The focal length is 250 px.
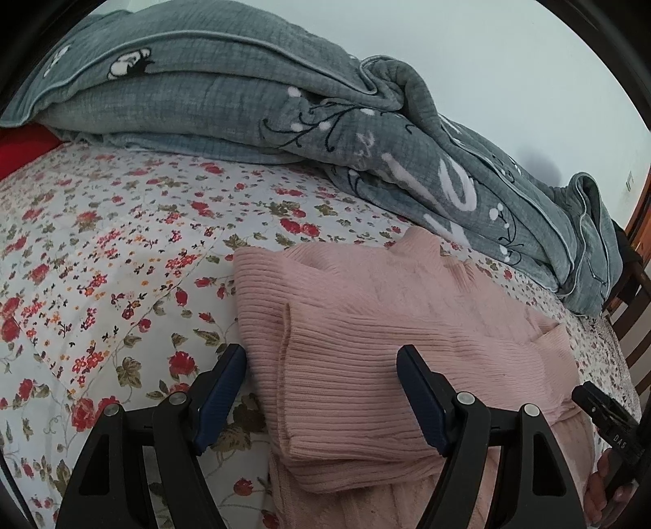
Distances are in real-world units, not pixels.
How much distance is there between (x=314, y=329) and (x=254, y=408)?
0.05 meters

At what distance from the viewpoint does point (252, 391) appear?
11.0 cm

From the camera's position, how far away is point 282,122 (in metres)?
0.27

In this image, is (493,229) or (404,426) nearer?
(404,426)

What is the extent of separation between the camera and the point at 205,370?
108 mm

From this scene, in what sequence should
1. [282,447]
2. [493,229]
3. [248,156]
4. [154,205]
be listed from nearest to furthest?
[282,447] < [154,205] < [248,156] < [493,229]

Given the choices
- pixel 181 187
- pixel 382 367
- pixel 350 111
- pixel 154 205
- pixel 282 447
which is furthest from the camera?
pixel 350 111

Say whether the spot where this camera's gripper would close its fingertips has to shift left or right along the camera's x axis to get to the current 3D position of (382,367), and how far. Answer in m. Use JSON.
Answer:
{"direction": "right", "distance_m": 0.029}

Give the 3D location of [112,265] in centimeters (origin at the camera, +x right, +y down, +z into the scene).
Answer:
(-14.0, -1.2, 12.4)

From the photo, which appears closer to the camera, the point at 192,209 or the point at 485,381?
the point at 485,381

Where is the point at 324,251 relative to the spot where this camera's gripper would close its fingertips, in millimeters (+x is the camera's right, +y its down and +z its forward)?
(2, -59, 63)

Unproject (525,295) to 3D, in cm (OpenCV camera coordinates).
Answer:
(35.4, 2.1, 33.1)

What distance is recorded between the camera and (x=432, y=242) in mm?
249

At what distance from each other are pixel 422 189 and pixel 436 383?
1.007 feet

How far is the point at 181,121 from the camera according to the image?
9.71 inches

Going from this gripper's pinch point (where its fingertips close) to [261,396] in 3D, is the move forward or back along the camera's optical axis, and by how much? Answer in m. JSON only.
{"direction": "back", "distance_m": 0.035}

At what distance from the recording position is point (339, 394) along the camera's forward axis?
0.307ft

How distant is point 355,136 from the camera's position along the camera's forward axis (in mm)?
278

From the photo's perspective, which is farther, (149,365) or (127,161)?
(127,161)

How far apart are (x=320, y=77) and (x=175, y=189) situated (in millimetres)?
233

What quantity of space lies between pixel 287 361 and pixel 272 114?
0.29m

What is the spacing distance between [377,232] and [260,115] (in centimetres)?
20.9

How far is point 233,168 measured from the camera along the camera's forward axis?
0.972 ft

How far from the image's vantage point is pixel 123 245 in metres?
0.14

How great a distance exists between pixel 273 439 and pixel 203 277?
0.352ft

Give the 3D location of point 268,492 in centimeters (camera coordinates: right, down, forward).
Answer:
(-2.2, 8.7, 7.5)

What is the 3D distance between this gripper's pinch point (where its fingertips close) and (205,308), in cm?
7.0
